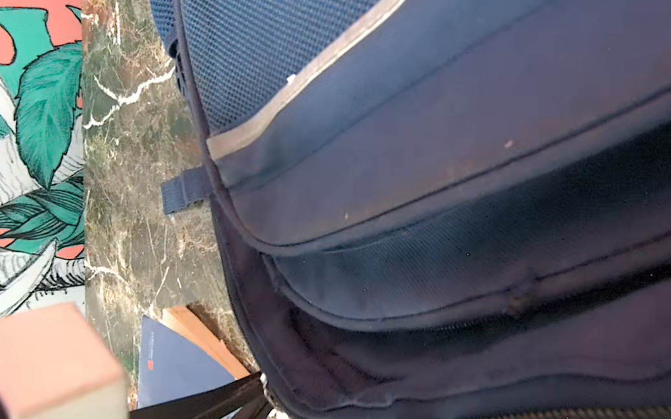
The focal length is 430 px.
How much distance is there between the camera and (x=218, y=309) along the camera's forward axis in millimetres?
332

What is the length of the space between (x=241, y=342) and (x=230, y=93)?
0.581ft

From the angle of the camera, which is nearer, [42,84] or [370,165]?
[370,165]

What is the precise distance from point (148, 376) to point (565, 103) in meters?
0.365

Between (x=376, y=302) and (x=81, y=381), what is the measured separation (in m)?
0.085

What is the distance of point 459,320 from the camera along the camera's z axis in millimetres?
116

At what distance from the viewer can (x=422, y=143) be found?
4.47 inches

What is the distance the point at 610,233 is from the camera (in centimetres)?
8.5

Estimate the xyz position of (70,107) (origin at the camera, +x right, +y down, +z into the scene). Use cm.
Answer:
(-33.4, -12.1, 61.2)

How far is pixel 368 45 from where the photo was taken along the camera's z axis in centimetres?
12.6

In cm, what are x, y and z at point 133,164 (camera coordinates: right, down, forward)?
(-19.3, -4.0, 45.6)

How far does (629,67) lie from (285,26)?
0.119m

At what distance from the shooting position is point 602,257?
0.086 metres

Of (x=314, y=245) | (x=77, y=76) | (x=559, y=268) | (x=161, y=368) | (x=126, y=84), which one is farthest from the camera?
(x=77, y=76)

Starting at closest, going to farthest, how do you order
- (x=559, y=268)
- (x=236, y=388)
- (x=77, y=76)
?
(x=559, y=268)
(x=236, y=388)
(x=77, y=76)

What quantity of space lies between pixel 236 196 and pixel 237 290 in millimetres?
46

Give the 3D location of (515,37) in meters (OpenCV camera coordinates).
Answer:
(0.041, -0.036, 0.095)

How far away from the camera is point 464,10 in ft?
0.341

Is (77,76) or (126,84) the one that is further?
(77,76)

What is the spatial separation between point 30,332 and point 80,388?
2.0 centimetres

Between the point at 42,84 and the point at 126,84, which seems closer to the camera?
the point at 126,84

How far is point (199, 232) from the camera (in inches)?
13.88

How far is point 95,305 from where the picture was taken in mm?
576
